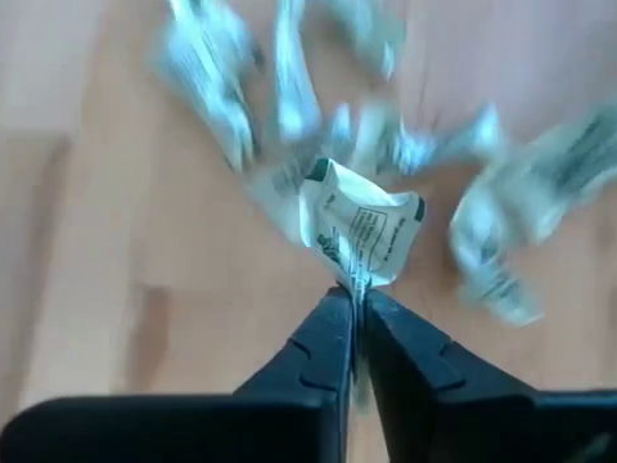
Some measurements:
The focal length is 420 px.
**I want to know the distance between the gripper fingertips and the single sachet at pixel 361,230. (in meters) Return JSON.**
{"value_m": 0.019}

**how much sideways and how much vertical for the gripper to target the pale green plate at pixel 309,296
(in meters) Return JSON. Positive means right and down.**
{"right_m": null, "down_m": null}

